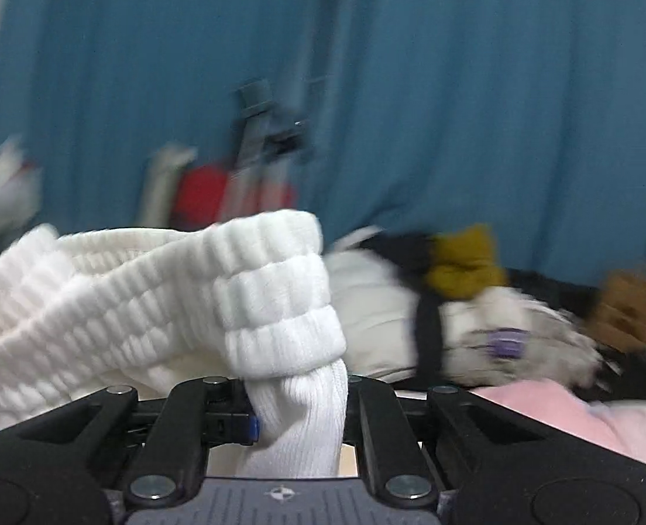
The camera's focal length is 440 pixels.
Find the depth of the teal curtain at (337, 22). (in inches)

The depth is 54.4 in.

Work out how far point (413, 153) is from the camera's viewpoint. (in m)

Approximately 1.532 m.

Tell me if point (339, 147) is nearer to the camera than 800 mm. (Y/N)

N.

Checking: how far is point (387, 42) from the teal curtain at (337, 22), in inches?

Straight line: 7.5 in.

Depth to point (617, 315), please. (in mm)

About 1494 mm from the camera.

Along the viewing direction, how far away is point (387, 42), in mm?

1412 mm, roughly.

